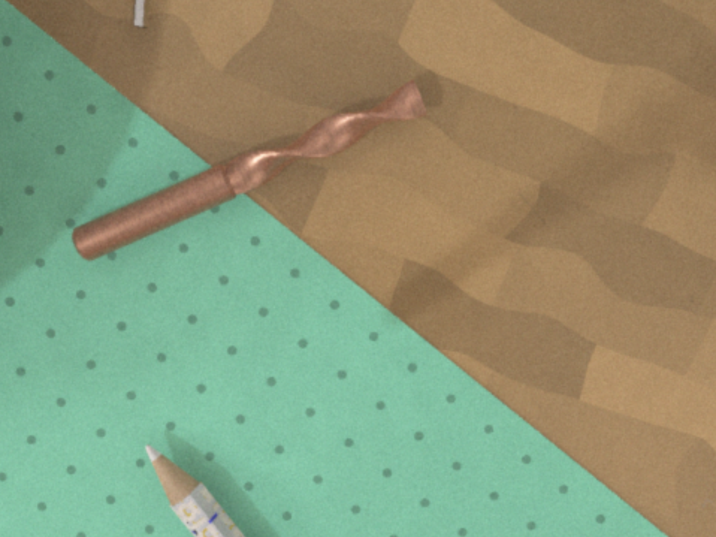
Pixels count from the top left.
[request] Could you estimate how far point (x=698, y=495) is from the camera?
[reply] 8.4 inches
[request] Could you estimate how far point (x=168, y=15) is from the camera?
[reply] 7.7 inches
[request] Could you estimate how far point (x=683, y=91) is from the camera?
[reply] 7.9 inches
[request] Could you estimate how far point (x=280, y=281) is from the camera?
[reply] 8.0 inches
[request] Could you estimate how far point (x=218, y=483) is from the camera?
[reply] 8.3 inches
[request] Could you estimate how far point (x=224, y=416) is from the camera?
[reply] 8.2 inches
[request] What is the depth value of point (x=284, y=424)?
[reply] 8.2 inches
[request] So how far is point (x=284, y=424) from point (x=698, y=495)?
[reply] 4.1 inches
